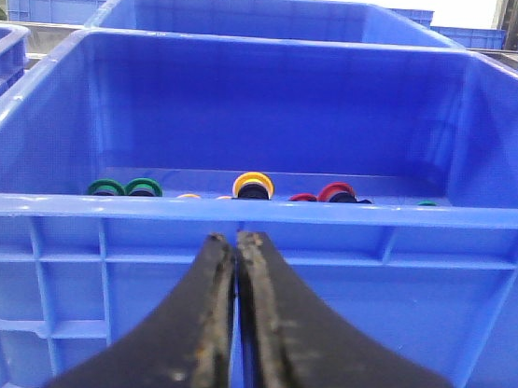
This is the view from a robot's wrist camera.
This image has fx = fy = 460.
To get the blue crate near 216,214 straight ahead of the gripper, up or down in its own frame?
Down.
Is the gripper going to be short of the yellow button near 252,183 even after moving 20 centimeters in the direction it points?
Yes.
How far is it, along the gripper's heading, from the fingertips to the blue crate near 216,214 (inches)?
3.3 inches.
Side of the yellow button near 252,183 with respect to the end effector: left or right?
Right.
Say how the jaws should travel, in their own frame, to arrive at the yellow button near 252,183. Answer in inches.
Right 0.9 inches, down 3.9 inches, forward 11.7 inches.
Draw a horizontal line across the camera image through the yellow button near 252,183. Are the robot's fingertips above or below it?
Below.
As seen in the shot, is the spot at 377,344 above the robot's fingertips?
No.
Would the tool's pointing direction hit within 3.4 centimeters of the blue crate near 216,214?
Yes.
